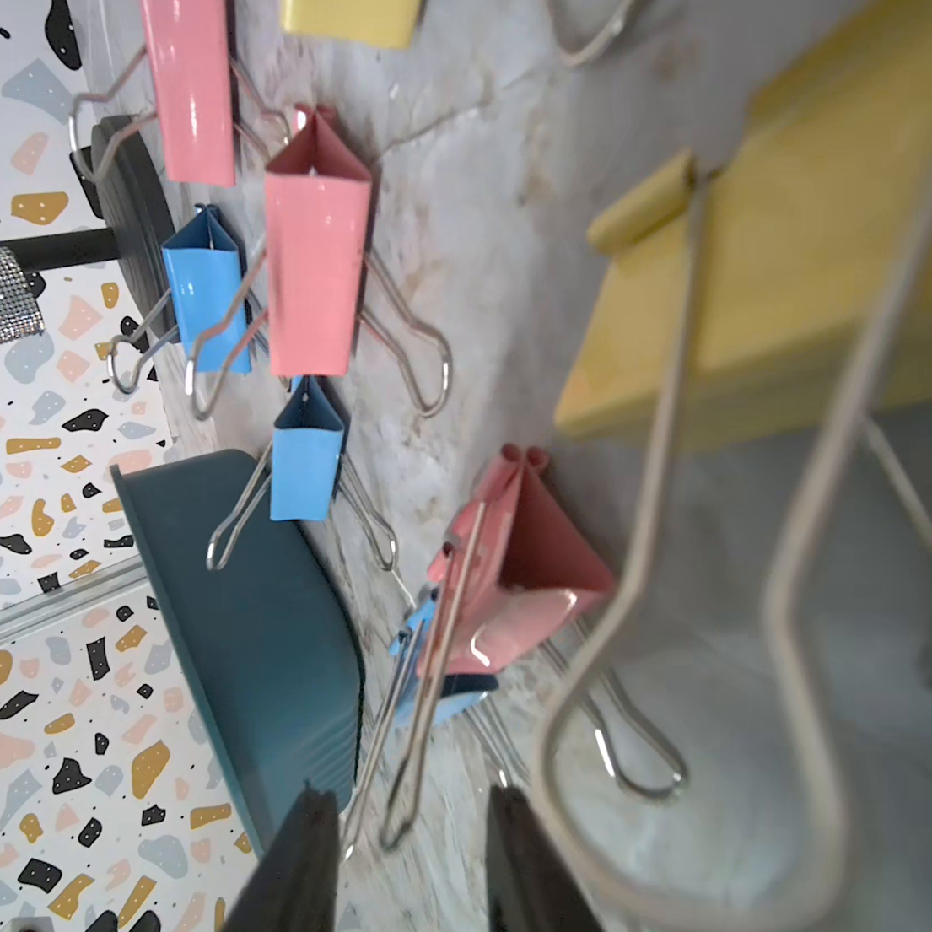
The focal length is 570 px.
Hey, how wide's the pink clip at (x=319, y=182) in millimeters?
roughly 20 millimeters
